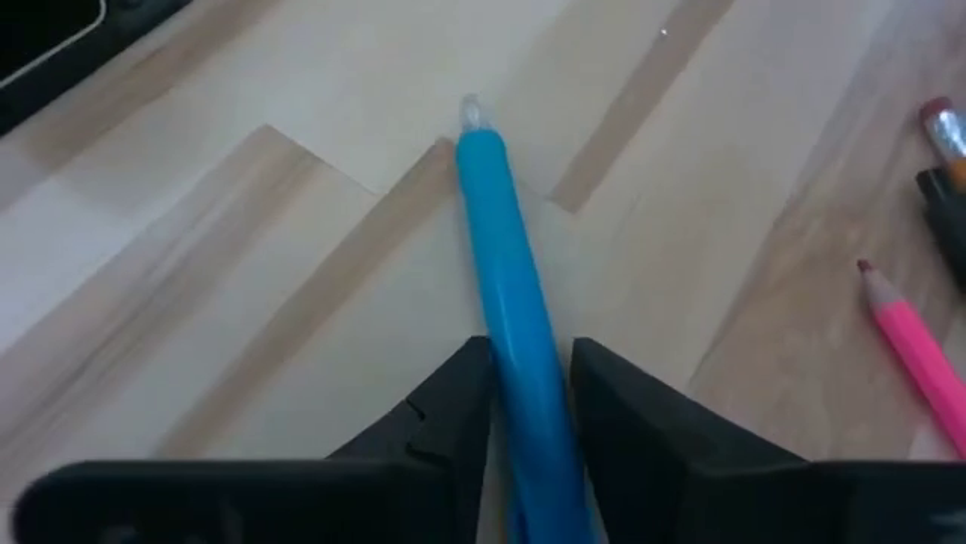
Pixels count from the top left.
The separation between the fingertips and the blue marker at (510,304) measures 2.0 cm.
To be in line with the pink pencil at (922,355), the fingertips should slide 8.0 cm to the right.
